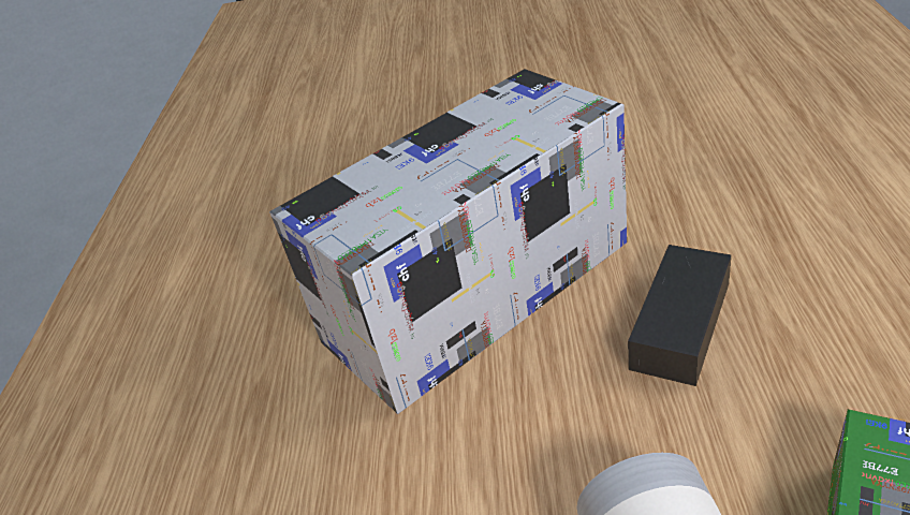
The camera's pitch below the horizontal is 39 deg.
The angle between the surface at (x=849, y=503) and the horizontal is 0 deg.
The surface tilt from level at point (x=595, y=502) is 53 deg.
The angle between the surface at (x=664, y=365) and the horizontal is 90 deg.
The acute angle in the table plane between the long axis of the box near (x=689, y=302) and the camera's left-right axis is 64 deg.
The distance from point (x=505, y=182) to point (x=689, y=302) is 11.0 cm.
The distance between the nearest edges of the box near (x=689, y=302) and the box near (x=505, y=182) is 3.5 cm.
